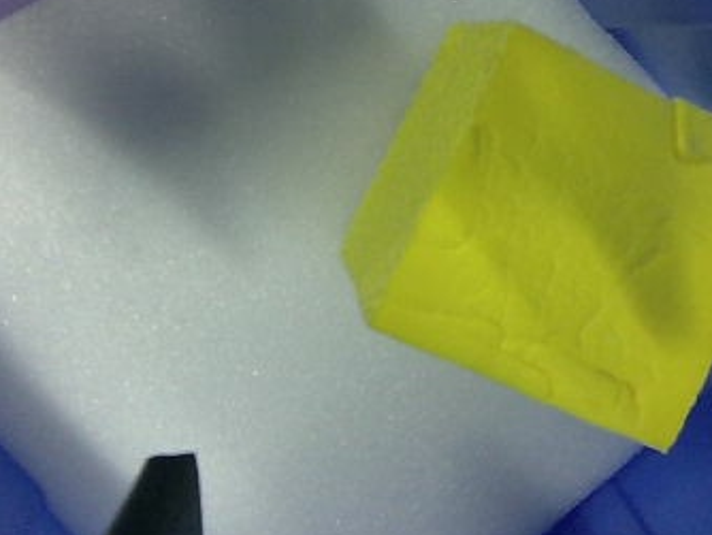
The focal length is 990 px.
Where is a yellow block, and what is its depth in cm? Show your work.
Pixel: (576, 229)
Edges: (494, 378), (631, 82)
Span in pixels = √((631 − 494)² + (378 − 82)²) = 326 px
Real span ≈ 5.7 cm
Depth = focal length × real span / span in pixels = 990 × 5.7 / 326 = 17.3 cm
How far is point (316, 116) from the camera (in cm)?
22.4
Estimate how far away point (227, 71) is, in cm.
22.1
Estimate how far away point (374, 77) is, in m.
0.23
